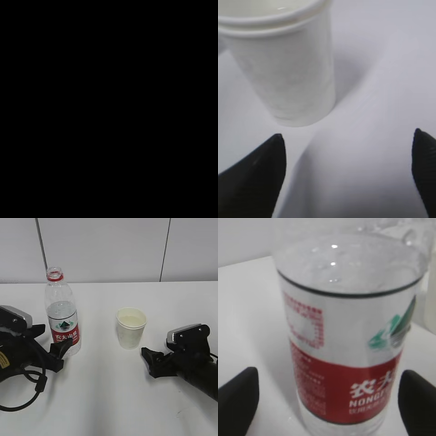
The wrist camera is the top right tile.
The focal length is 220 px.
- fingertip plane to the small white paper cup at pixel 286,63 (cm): 1.2
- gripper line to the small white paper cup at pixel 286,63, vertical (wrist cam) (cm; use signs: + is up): +4.3
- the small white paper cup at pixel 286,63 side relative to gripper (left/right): left
